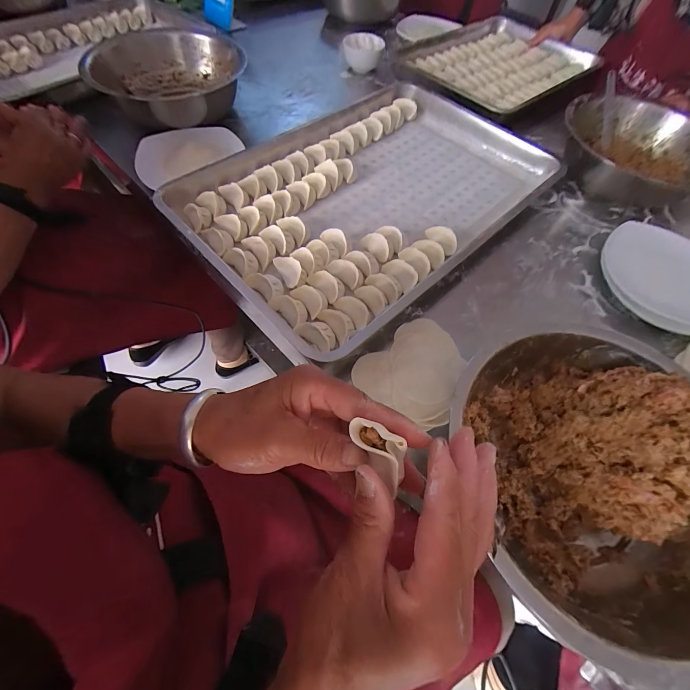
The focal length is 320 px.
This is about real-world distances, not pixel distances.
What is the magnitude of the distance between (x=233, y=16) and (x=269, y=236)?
976 mm

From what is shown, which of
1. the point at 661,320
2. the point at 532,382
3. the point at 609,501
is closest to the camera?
the point at 609,501

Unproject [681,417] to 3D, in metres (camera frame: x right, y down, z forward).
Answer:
(0.286, 0.061, 0.274)

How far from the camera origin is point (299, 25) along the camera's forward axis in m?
1.08

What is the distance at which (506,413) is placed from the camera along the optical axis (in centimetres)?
36.9

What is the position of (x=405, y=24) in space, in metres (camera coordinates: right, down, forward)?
(0.176, -0.936, 0.942)

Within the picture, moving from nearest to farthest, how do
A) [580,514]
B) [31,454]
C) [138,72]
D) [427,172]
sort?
[31,454], [580,514], [427,172], [138,72]

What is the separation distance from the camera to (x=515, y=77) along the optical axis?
2.509 feet

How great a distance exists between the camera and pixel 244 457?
193 mm

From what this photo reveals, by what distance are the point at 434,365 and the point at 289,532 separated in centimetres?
25.3

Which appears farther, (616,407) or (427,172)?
(427,172)

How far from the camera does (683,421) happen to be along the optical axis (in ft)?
0.89

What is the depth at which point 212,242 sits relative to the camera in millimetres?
471

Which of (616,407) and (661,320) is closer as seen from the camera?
(616,407)

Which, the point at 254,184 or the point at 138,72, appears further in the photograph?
the point at 138,72

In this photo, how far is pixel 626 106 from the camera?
0.62 m

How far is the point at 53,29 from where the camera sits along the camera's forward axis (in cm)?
81.2

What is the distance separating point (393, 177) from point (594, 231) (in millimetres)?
367

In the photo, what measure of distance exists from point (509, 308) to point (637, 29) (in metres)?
0.78

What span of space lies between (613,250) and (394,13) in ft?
3.07

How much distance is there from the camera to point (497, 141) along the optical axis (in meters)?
0.64

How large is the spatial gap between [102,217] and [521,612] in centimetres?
106.4

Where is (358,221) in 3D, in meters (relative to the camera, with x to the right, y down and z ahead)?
(0.023, -0.208, 0.545)
